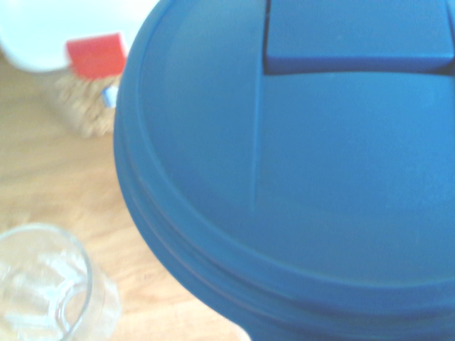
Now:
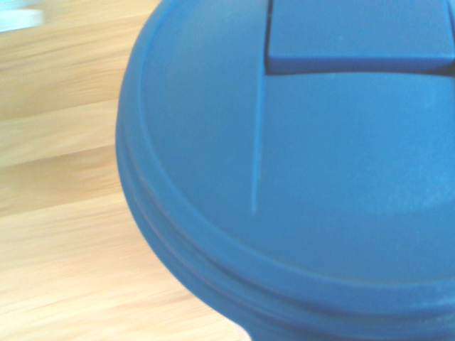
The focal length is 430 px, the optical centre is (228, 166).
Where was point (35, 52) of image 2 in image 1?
out of view
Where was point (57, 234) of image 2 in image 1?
out of view
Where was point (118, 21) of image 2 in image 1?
out of view
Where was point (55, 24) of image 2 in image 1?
out of view
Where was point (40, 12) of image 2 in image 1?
out of view
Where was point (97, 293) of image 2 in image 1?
out of view
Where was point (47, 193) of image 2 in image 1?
out of view
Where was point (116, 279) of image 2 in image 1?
out of view
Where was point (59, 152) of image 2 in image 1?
out of view
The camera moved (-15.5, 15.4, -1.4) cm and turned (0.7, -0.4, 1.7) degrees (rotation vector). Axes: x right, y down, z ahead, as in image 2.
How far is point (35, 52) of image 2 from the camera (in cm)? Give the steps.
Match in image 1: out of view, so can't triangulate
Depth by eye ~ 46.8 cm
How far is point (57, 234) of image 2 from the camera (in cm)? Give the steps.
Match in image 1: out of view, so can't triangulate
Depth by eye ~ 39.6 cm
